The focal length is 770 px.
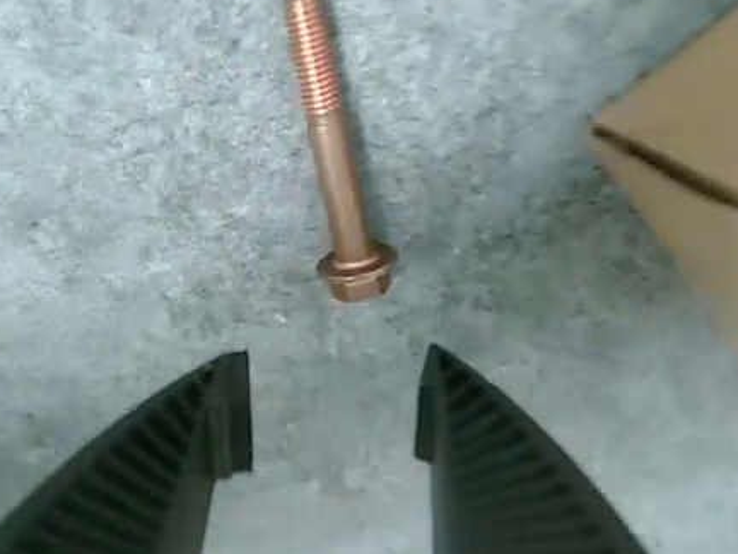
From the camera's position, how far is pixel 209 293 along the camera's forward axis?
20.1 centimetres

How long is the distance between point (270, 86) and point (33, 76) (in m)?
0.054

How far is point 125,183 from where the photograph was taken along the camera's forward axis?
184mm

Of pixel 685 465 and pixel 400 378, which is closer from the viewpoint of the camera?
pixel 400 378

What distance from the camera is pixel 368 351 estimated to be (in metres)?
0.218

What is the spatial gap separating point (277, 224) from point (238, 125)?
0.028 m

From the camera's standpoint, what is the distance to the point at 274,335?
0.690 feet

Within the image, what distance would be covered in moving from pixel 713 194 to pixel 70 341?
0.508ft

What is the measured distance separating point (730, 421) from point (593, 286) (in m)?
0.072

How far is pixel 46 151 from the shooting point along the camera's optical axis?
6.94 inches

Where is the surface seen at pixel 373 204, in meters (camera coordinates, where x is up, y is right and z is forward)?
(0.019, 0.001, 0.199)

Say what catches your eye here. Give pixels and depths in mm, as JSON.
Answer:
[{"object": "bolt", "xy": [335, 159], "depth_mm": 187}]

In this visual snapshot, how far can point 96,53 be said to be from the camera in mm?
169

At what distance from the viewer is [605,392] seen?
0.240 meters

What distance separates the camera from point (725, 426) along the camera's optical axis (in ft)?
0.836

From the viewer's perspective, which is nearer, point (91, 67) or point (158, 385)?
point (91, 67)

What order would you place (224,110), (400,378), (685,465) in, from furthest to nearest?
(685,465), (400,378), (224,110)

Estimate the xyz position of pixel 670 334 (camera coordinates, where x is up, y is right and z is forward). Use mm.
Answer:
(-16, 87, 235)
